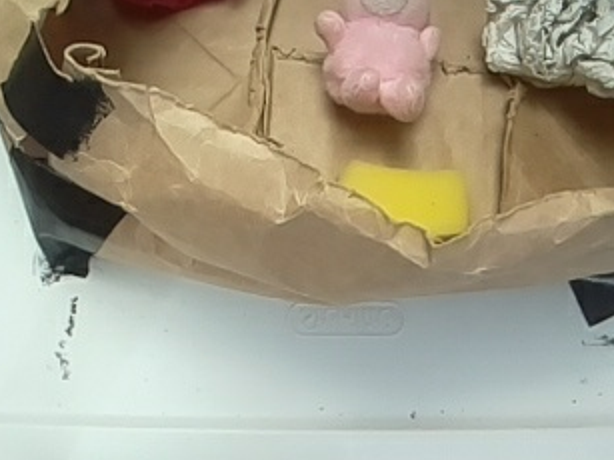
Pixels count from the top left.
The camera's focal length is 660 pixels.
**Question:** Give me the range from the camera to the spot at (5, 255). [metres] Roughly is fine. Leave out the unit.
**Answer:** 0.28

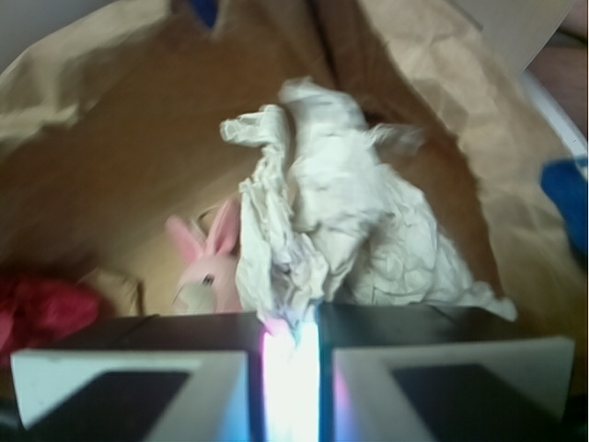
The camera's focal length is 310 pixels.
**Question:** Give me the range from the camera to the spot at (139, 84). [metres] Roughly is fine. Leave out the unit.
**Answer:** 0.10

